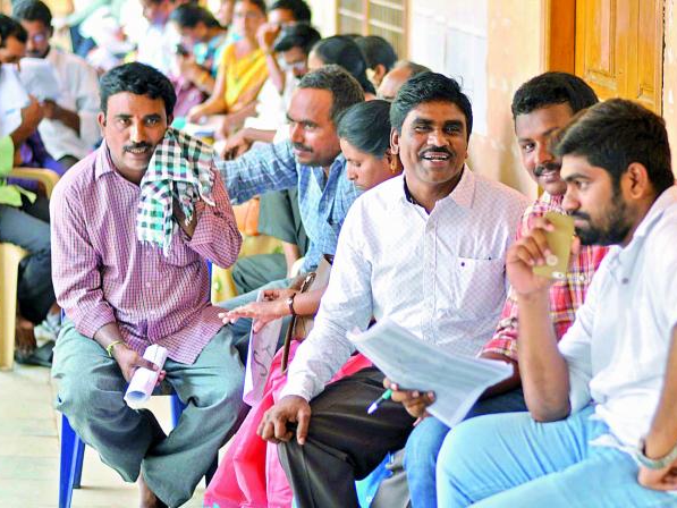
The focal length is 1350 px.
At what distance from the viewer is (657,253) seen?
8.24 ft

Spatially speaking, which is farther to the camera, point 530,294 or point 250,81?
point 250,81

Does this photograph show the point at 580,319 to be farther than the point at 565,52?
No

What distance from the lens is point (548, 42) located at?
4.76 m

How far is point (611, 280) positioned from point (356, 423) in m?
0.95

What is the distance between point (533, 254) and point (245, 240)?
3.41 metres

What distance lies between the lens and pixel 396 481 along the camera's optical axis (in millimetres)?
3368

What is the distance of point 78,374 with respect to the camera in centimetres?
399

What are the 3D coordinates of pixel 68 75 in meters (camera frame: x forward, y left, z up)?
(8.03, 1.59, 1.05)

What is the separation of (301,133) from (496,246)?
1.33m

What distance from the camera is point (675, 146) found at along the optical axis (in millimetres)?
3539

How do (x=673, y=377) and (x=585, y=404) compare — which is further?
(x=585, y=404)

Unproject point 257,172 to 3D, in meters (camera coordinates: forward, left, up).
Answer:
(4.98, 0.30, 0.30)

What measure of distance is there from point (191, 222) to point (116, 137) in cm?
35

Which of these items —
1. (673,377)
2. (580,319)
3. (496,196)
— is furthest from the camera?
(496,196)

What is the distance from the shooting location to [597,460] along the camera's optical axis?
2.61 meters

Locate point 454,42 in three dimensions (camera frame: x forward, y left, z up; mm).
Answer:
(6271, -538, 983)

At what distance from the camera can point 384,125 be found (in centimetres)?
408

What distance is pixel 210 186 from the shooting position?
427 centimetres

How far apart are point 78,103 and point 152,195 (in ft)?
13.3

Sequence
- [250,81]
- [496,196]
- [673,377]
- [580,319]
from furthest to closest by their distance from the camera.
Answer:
[250,81]
[496,196]
[580,319]
[673,377]

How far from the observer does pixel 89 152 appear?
768 cm

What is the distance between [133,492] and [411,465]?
178 centimetres
